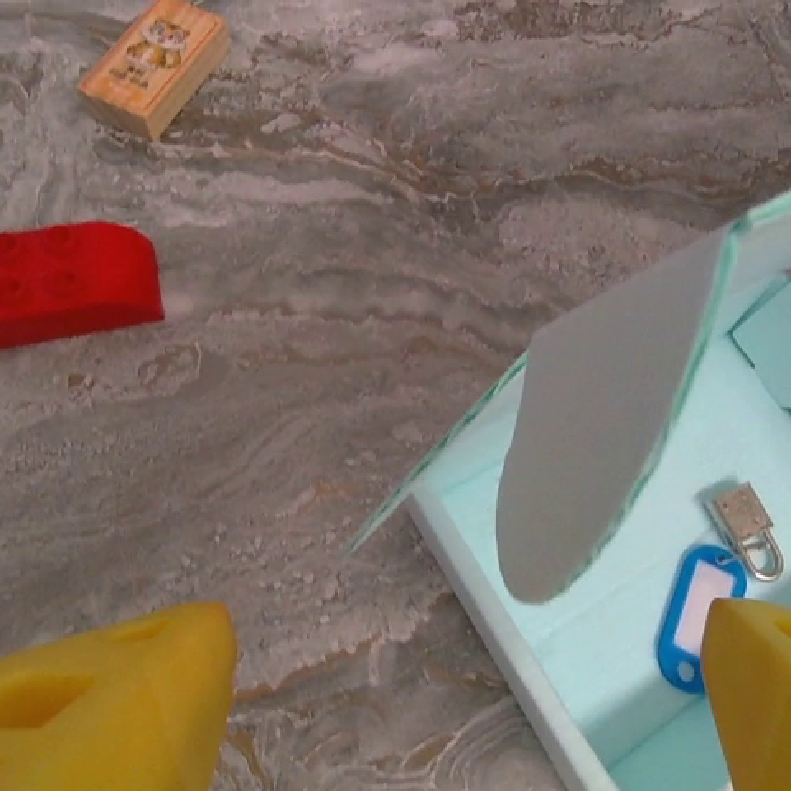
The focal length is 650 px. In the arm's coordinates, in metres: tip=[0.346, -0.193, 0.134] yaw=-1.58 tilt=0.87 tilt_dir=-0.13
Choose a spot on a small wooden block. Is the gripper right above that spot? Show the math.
Small wooden block: pixel (137, 89)
Where the gripper would land: (414, 663)
Offset right in the image ≈ -0.114 m
Offset up in the image ≈ 0.201 m
Image right, in the arm's axes = (cos(yaw), sin(yaw)) = (cos(-1.58), sin(-1.58)) = (-0.009, -1.000)
Image up, in the arm's axes = (-sin(yaw), cos(yaw)) = (1.000, -0.009)
Move = offset right · image right + offset up · image up = -0.114 · (-0.009, -1.000) + 0.201 · (1.000, -0.009) = (0.202, 0.112) m
Goal = tip + move = (0.346, -0.193) + (0.202, 0.112) = (0.548, -0.081) m
Distance to move = √(0.202² + 0.112²) = 0.231 m
Lined up (within 0.02 m)? 0.231 ≥ 0.02, so no
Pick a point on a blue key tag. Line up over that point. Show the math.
Blue key tag: pixel (711, 572)
Where the gripper would land: (414, 663)
Offset right in the image ≈ 0.100 m
Offset up in the image ≈ 0.029 m
Image right, in the arm's axes = (cos(yaw), sin(yaw)) = (cos(-1.58), sin(-1.58)) = (-0.009, -1.000)
Image up, in the arm's axes = (-sin(yaw), cos(yaw)) = (1.000, -0.009)
Move = offset right · image right + offset up · image up = 0.100 · (-0.009, -1.000) + 0.029 · (1.000, -0.009) = (0.028, -0.100) m
Goal = tip + move = (0.346, -0.193) + (0.028, -0.100) = (0.374, -0.293) m
Distance to move = √(0.028² + (-0.100)²) = 0.104 m
Lined up before the move (within 0.02 m)? 0.104 ≥ 0.02, so no
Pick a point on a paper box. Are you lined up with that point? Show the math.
Paper box: pixel (767, 371)
Where the gripper would land: (414, 663)
Offset right in the image ≈ 0.132 m
Offset up in the image ≈ 0.104 m
Image right, in the arm's axes = (cos(yaw), sin(yaw)) = (cos(-1.58), sin(-1.58)) = (-0.009, -1.000)
Image up, in the arm's axes = (-sin(yaw), cos(yaw)) = (1.000, -0.009)
Move = offset right · image right + offset up · image up = 0.132 · (-0.009, -1.000) + 0.104 · (1.000, -0.009) = (0.103, -0.133) m
Goal = tip + move = (0.346, -0.193) + (0.103, -0.133) = (0.449, -0.326) m
Distance to move = √(0.103² + (-0.133)²) = 0.168 m
Lined up (within 0.02 m)? 0.168 ≥ 0.02, so no
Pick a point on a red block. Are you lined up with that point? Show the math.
Red block: pixel (60, 280)
Where the gripper would land: (414, 663)
Offset right in the image ≈ -0.120 m
Offset up in the image ≈ 0.112 m
Image right, in the arm's axes = (cos(yaw), sin(yaw)) = (cos(-1.58), sin(-1.58)) = (-0.009, -1.000)
Image up, in the arm's axes = (-sin(yaw), cos(yaw)) = (1.000, -0.009)
Move = offset right · image right + offset up · image up = -0.120 · (-0.009, -1.000) + 0.112 · (1.000, -0.009) = (0.113, 0.119) m
Goal = tip + move = (0.346, -0.193) + (0.113, 0.119) = (0.459, -0.074) m
Distance to move = √(0.113² + 0.119²) = 0.164 m
Lined up (within 0.02 m)? 0.164 ≥ 0.02, so no
